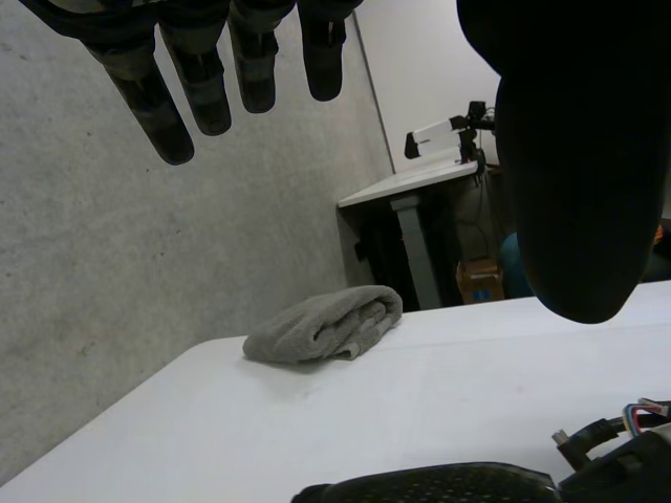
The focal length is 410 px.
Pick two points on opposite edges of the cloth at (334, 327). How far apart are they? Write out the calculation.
True size ≈ 27.7 cm
Endpoints: (243, 348), (400, 312)
Size in pixels = sqrt((400 - 243)^2 + (348 - 312)^2) = 161 px
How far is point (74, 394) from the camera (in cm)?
65.1
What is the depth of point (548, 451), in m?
0.339
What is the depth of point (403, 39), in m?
2.442
